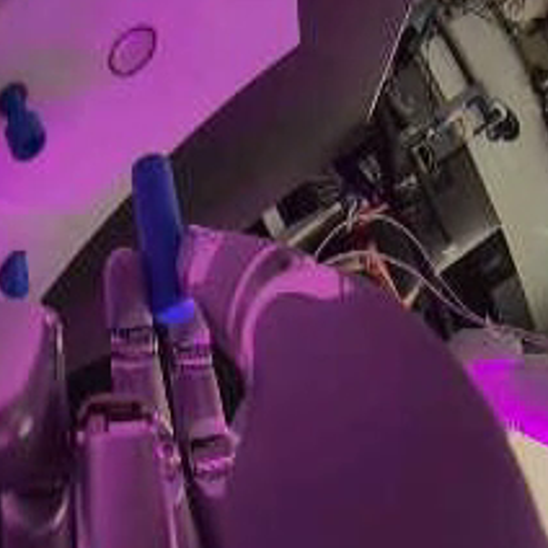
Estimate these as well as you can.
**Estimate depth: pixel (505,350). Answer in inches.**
14 in

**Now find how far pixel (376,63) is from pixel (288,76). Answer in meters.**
0.14 m

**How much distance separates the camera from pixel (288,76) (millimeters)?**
261 mm

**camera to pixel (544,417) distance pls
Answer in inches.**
12 in

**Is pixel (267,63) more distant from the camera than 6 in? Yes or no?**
Yes

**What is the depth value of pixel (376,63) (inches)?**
14 in

